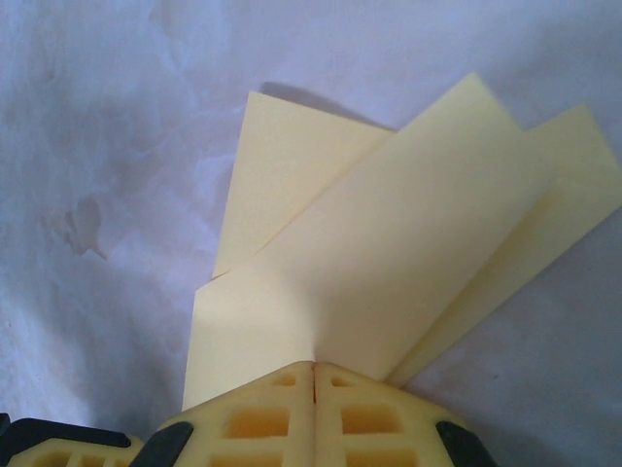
**Find the distance between the paper at (353, 282) and the camera. A rough figure will do. Say it as you would aloud.**
Eight centimetres.

**Is the paper at (353, 282)'s width under 6 centimetres? True or false?**
True.

